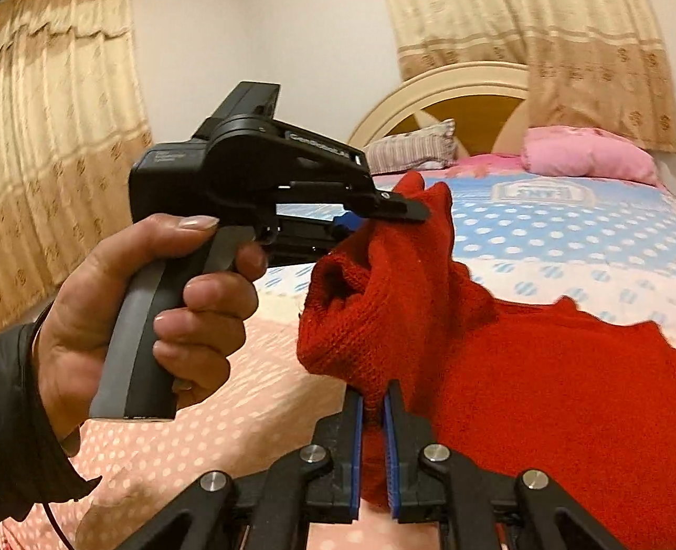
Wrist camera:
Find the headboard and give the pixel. x=470, y=101
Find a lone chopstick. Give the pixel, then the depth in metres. Not in the image
